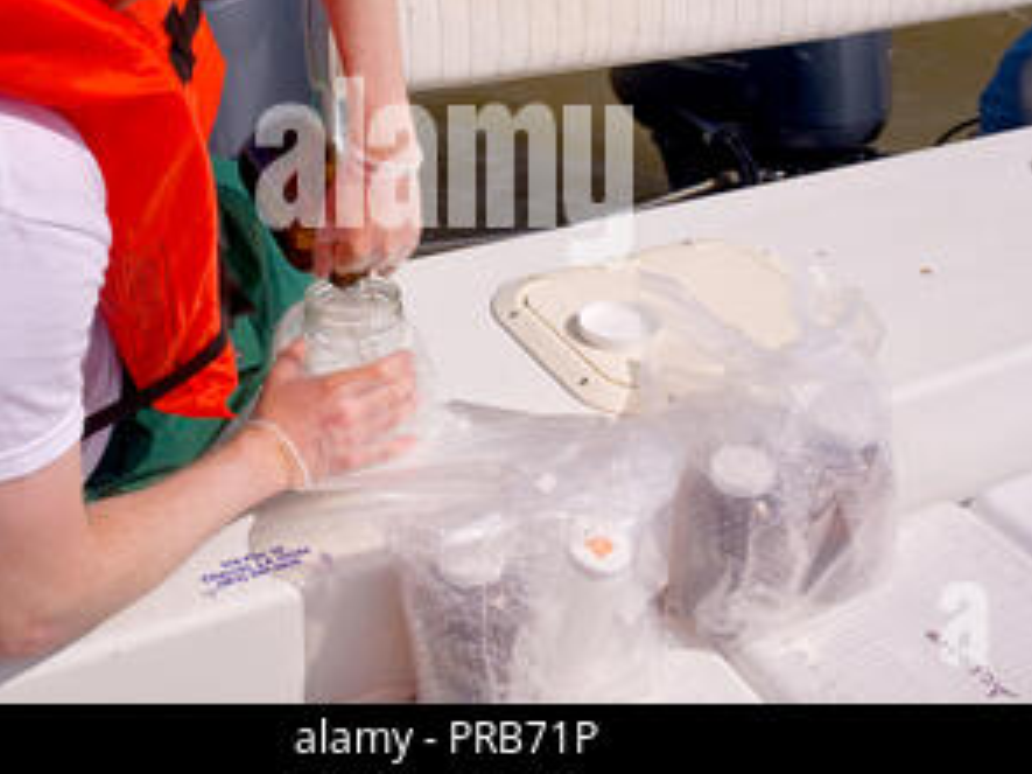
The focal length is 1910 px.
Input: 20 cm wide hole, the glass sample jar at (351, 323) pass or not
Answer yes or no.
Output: Yes.
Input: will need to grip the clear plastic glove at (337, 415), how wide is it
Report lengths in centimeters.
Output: 11.2 cm.
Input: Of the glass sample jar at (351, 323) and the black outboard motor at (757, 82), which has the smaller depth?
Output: The glass sample jar.
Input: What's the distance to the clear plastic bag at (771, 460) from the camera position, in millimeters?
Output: 1533 mm.
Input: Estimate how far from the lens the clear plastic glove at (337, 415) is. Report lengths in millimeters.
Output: 1570 mm.
